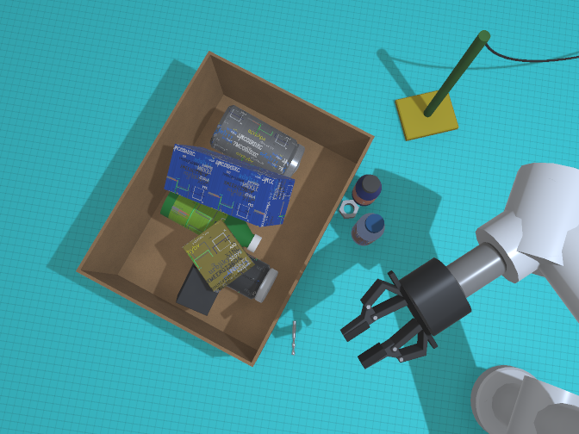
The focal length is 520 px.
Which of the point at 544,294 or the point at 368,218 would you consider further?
the point at 544,294

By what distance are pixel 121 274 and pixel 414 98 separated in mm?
638

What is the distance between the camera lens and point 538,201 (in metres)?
0.55

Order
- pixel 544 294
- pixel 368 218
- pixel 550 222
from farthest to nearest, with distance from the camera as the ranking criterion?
1. pixel 544 294
2. pixel 368 218
3. pixel 550 222

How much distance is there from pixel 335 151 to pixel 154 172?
1.093 ft

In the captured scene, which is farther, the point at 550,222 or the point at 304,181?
the point at 304,181

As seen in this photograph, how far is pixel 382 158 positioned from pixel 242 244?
1.048 feet

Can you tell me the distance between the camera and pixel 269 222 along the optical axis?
0.76 m

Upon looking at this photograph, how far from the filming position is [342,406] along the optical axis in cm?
91.8

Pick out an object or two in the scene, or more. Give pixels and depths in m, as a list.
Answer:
- box (229, 185): 0.755 m
- bottle (368, 229): 0.828 m
- nut (352, 205): 0.961 m

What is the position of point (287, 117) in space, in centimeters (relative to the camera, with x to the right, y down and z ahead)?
(-0.4, -17.9, 93.6)

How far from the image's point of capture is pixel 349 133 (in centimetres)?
84.7

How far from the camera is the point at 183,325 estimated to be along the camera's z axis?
0.77 m

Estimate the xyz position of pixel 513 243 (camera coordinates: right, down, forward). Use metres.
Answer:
(0.239, 0.028, 0.543)

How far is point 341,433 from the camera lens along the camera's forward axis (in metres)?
0.91

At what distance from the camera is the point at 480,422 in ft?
2.90

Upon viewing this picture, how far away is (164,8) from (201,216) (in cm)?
46.2

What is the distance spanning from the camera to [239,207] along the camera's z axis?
2.457 ft
